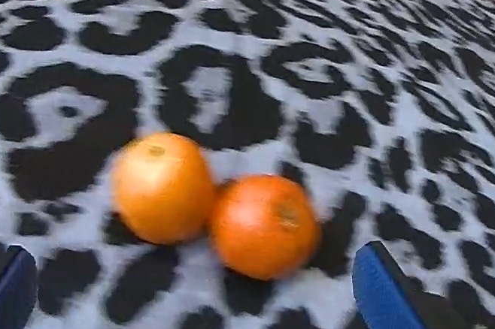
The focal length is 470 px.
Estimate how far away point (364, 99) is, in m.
0.262
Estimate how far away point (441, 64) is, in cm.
32.3
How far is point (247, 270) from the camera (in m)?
0.159
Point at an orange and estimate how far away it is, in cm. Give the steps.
Pixel: (163, 189)
Edges: (145, 137), (180, 241)
Apparent size = √((180 - 145)² + (241 - 137)²) = 110 px
True size ≈ 3.9 cm
Distance from the camera = focal length · true size / apparent size = 470 · 3.9 / 110 = 16.7 cm
